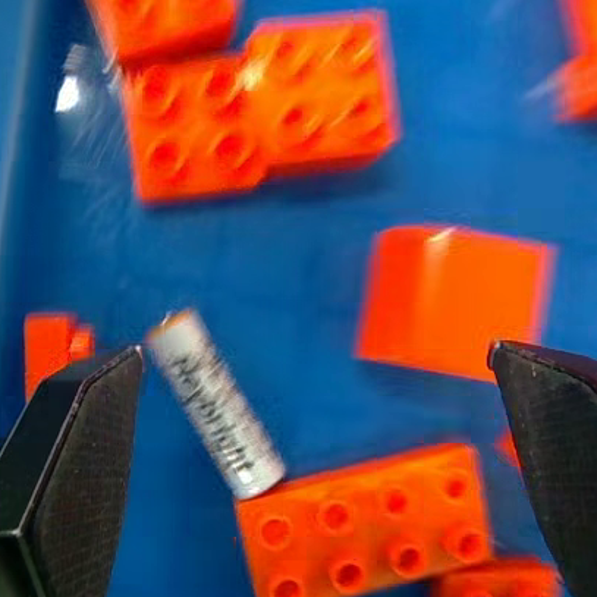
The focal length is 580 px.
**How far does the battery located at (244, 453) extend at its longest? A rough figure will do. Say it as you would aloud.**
Four centimetres

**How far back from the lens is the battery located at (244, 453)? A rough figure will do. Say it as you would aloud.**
Thirteen centimetres

